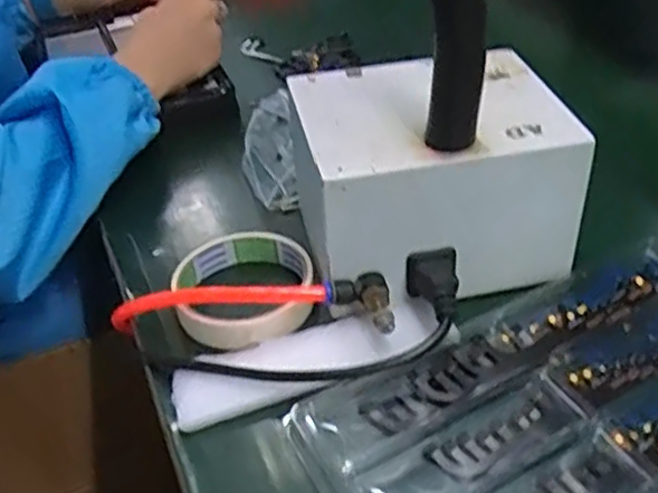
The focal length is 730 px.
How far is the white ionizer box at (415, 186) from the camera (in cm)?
46.0
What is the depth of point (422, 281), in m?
0.378
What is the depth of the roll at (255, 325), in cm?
45.1
